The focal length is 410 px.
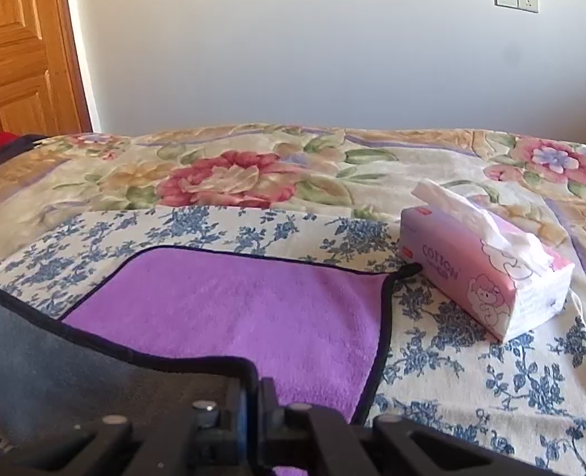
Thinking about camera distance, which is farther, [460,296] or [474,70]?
[474,70]

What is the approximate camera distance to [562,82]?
1235mm

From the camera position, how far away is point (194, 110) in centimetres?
175.6

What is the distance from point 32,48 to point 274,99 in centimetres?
111.6

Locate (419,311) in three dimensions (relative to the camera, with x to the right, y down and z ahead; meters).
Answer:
(0.109, 0.060, 0.338)

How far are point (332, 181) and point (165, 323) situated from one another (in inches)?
16.22

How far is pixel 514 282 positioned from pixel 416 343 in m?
0.091

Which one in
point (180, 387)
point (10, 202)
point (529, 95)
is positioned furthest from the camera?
point (529, 95)

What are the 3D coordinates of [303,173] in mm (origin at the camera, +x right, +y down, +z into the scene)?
(18, -110, 701)

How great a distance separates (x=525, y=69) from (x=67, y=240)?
60.81 inches

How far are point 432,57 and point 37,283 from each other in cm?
146.1

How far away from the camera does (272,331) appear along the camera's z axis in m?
0.315

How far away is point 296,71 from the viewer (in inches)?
61.20

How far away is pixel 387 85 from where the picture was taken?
58.25 inches

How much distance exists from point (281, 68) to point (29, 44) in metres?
1.124

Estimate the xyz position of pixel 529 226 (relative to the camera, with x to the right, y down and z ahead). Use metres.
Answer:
(0.324, -0.025, 0.500)

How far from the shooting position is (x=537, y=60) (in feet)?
4.056

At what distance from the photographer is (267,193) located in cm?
63.8

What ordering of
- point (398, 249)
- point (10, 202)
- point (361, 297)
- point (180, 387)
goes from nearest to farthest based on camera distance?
point (180, 387) → point (361, 297) → point (398, 249) → point (10, 202)

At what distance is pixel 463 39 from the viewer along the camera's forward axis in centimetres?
130.4

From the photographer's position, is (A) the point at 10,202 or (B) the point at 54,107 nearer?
(A) the point at 10,202

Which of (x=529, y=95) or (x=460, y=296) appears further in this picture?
(x=529, y=95)

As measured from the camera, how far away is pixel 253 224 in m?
0.496
